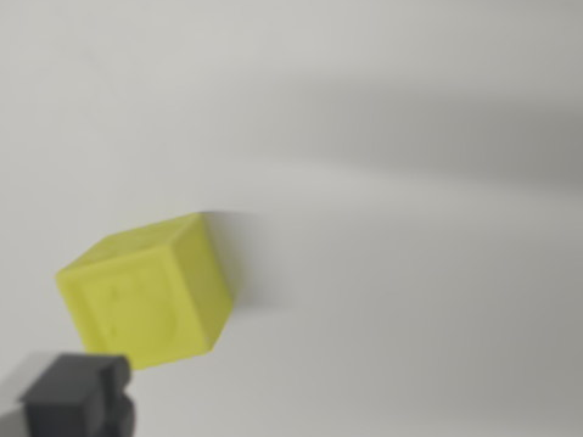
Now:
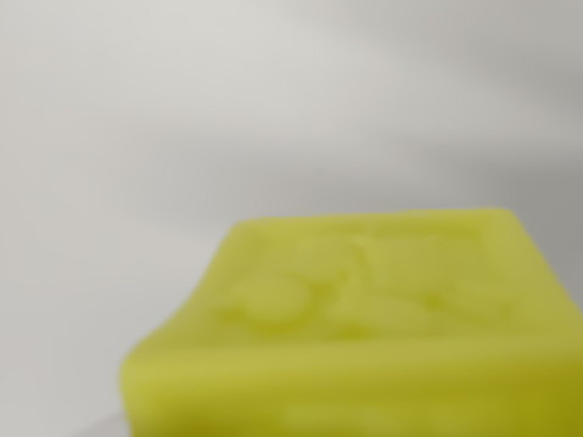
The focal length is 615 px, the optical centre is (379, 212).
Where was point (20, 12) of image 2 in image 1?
out of view
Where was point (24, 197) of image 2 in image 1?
out of view
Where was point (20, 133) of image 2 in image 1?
out of view
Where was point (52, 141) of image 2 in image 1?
out of view
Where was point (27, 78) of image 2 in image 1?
out of view
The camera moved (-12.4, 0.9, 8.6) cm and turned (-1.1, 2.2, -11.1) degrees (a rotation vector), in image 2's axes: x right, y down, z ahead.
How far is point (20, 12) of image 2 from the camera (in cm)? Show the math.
Match in image 1: out of view, so can't triangulate
Depth by eye ≈ 21.5 cm
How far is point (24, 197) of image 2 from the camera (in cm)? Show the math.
Match in image 1: out of view, so can't triangulate
Depth by eye ≈ 23.5 cm
